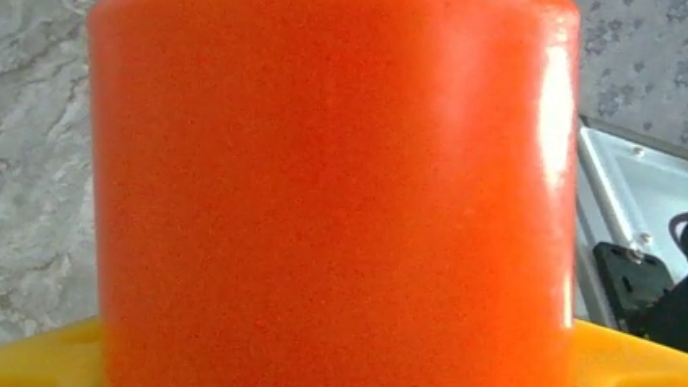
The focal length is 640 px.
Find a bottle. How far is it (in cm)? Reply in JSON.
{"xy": [327, 171], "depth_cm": 4.9}
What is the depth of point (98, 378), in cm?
6.6
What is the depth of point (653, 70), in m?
0.706
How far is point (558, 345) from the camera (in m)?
0.060
